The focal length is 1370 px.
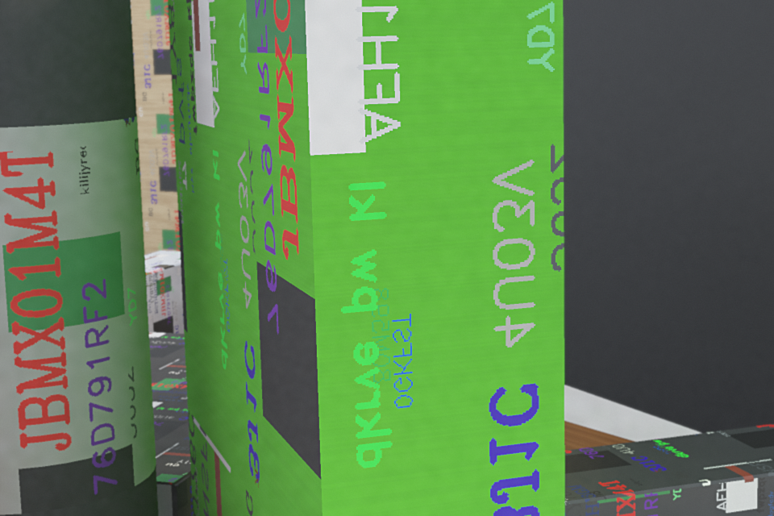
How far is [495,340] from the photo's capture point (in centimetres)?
30.3

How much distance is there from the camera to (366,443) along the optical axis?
0.30m

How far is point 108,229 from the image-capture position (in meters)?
0.40

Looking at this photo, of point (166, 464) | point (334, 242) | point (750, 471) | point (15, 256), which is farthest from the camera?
point (166, 464)

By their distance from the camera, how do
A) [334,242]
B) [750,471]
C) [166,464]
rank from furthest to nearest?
1. [166,464]
2. [750,471]
3. [334,242]

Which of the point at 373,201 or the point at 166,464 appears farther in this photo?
the point at 166,464

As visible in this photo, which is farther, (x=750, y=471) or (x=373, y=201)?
(x=750, y=471)

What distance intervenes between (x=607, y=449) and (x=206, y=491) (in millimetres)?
128

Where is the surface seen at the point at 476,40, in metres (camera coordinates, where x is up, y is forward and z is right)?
(0.046, 0.292, 0.019)

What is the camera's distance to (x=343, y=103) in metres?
0.28

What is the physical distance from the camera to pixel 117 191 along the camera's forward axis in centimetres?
39.9

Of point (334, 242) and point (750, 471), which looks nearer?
point (334, 242)

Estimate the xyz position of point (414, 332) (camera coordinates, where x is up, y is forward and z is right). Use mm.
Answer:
(-16, 297, 6)

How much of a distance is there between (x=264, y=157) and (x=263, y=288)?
0.03m

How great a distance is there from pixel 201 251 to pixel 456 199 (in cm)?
13.6

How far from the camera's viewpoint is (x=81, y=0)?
38.2 cm

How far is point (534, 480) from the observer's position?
12.27 inches

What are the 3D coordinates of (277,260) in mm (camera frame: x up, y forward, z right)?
(0, 318, -25)

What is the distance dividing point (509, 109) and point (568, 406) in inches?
14.24

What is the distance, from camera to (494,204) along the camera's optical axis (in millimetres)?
299

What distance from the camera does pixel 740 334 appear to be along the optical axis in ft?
3.04

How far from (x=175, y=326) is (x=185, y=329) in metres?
0.35

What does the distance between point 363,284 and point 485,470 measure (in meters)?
0.05
